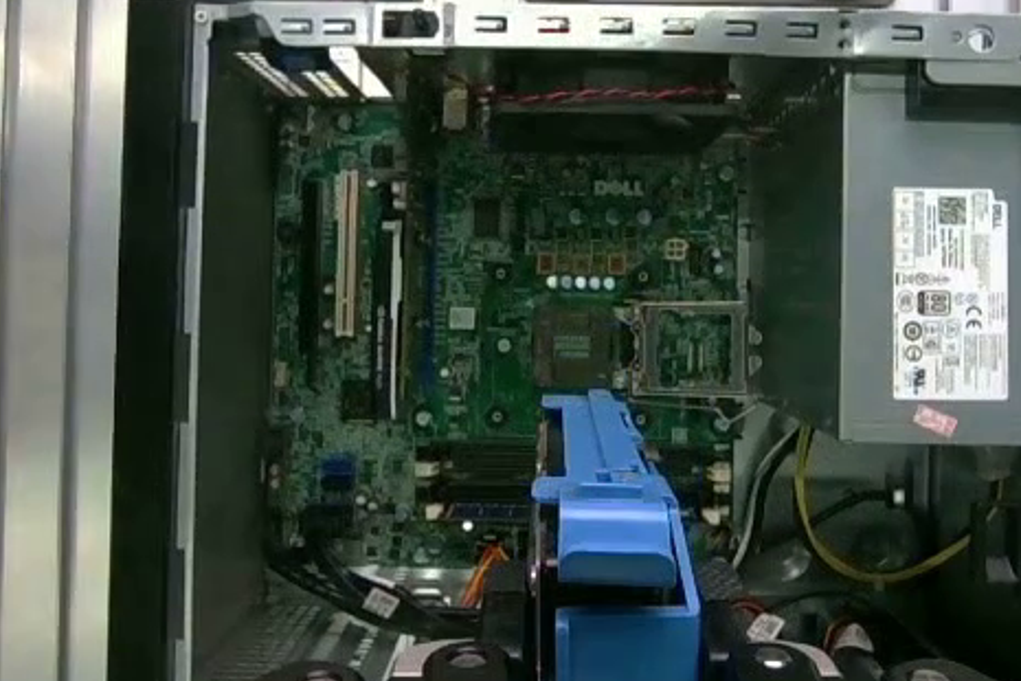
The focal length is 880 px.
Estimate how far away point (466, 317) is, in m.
0.458
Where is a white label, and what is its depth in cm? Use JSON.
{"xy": [951, 229], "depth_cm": 31.9}
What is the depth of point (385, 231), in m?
0.396
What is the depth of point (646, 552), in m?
0.131
